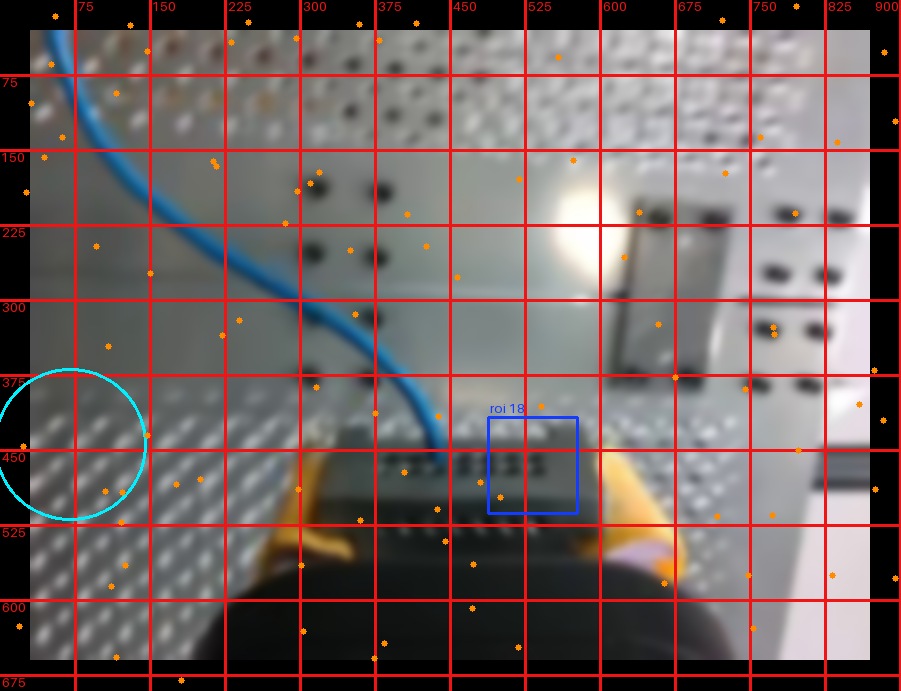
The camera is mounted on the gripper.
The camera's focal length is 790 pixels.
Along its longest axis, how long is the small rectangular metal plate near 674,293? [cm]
9.8 cm.
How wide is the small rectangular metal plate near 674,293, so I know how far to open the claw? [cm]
5.1 cm.
